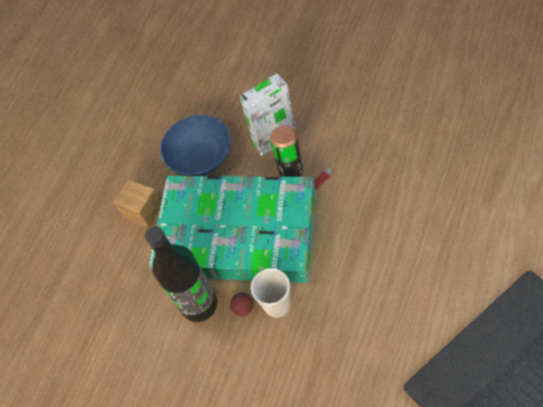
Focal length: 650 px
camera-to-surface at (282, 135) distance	1.28 m
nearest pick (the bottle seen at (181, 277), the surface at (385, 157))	the bottle seen at (181, 277)
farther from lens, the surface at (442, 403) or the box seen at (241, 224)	the box seen at (241, 224)
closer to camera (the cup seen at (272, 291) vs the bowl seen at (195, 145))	the cup
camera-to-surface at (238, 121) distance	1.48 m
